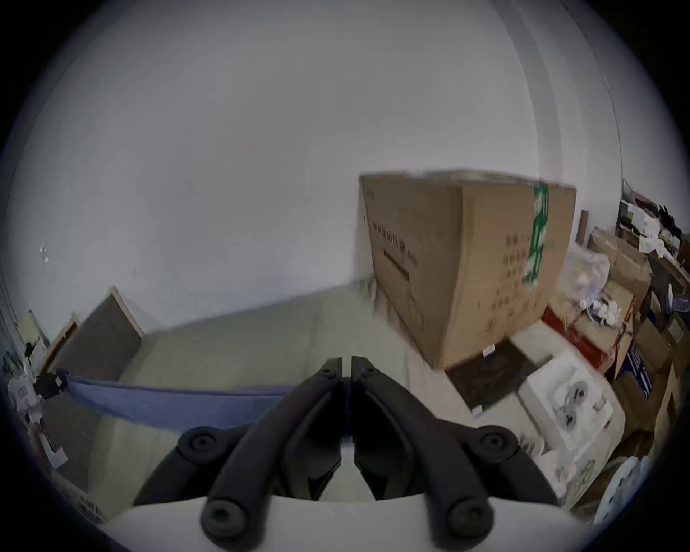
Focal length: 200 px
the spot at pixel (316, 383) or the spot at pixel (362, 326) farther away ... spot at pixel (362, 326)
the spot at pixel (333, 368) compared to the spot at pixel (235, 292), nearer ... spot at pixel (333, 368)
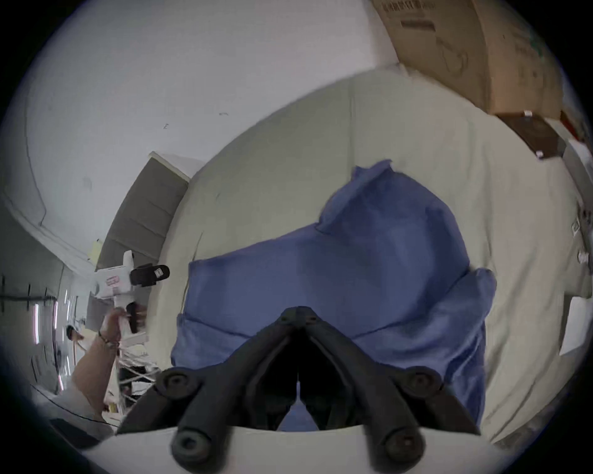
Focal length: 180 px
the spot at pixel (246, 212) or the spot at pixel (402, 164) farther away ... spot at pixel (246, 212)
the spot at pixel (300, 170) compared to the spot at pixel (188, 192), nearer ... spot at pixel (300, 170)
